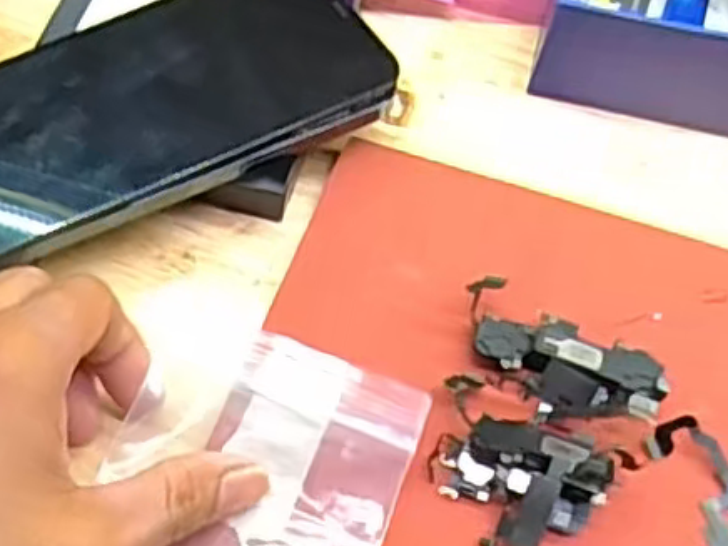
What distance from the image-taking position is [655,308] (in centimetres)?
32.4

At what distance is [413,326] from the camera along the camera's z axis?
30.8 centimetres

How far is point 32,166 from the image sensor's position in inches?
11.95

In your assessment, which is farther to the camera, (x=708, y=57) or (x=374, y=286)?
(x=708, y=57)

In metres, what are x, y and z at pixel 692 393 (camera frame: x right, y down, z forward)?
(0.094, 0.035, 0.306)

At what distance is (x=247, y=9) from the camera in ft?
1.12

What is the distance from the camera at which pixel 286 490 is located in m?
0.28

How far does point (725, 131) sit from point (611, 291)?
0.269 ft

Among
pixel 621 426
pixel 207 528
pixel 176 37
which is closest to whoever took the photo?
pixel 207 528

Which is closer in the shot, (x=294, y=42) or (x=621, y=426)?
(x=621, y=426)

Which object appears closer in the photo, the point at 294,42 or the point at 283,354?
the point at 283,354

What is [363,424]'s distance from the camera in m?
0.28

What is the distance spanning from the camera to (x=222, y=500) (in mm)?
262

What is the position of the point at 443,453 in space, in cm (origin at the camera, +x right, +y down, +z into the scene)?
(2.2, 5.1, 28.8)

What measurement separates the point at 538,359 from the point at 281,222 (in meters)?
0.10

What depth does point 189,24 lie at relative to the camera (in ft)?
1.11

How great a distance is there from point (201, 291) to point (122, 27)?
0.10 metres

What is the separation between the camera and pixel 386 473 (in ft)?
0.92

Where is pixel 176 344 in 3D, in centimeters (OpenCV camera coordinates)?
(-5.8, 2.2, 30.3)

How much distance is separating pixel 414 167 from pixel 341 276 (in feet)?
0.17

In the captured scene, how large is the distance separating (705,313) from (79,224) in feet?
0.63

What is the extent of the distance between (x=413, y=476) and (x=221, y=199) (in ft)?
0.38

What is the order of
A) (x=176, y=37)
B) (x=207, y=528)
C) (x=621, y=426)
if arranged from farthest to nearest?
(x=176, y=37)
(x=621, y=426)
(x=207, y=528)
